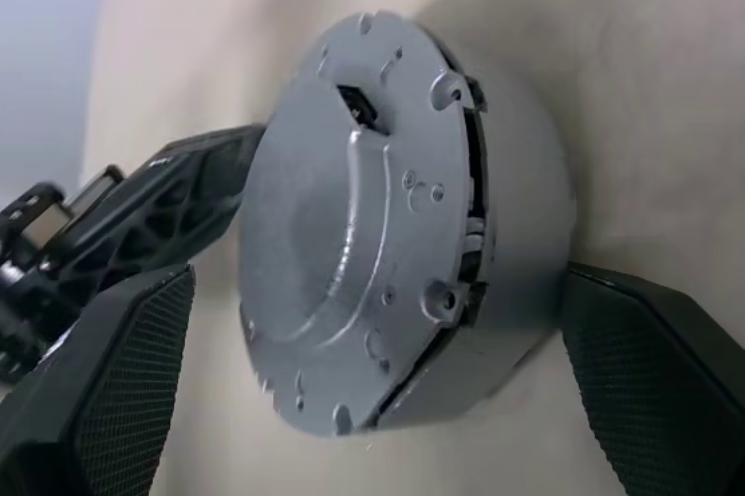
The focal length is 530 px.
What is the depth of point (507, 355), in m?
0.090
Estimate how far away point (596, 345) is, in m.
0.079
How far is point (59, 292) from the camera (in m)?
0.150
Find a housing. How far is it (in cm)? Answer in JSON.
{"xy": [517, 236], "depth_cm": 8.2}
